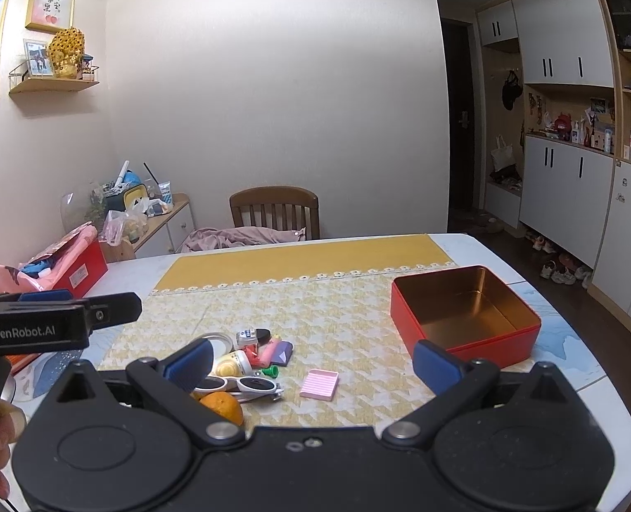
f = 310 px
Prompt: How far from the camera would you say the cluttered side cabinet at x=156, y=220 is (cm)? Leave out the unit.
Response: 110.3

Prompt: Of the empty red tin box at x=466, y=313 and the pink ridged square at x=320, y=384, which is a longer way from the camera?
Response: empty red tin box

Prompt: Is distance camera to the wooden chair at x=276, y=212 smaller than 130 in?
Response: Yes.

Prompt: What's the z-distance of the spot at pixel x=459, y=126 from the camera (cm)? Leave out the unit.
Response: 273.4

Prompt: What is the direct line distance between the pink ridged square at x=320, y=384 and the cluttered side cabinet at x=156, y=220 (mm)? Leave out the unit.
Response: 1022

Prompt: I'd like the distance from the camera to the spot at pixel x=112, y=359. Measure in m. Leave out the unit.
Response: 0.426

